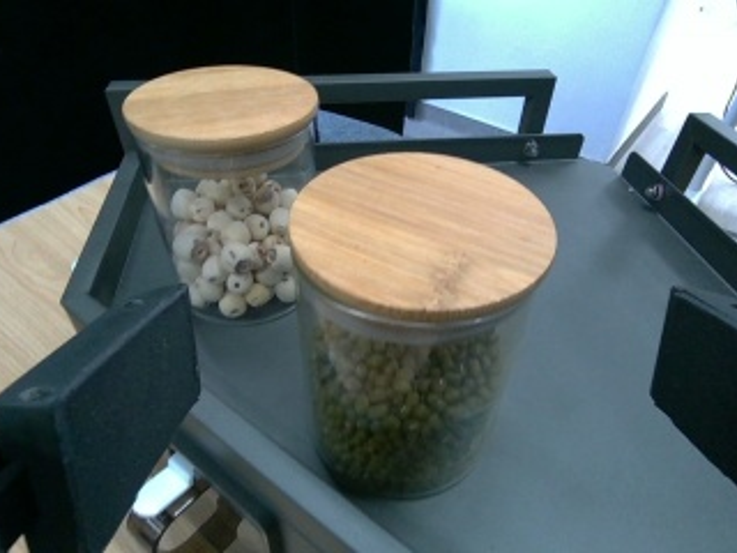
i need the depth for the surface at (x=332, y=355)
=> Depth: 12.6 centimetres.
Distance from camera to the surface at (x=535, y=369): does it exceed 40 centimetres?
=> no
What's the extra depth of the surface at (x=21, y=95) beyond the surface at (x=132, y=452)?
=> The gap is 96.5 centimetres.
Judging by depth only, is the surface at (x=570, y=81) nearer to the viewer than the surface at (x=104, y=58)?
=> no
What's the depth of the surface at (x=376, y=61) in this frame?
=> 139.8 centimetres.
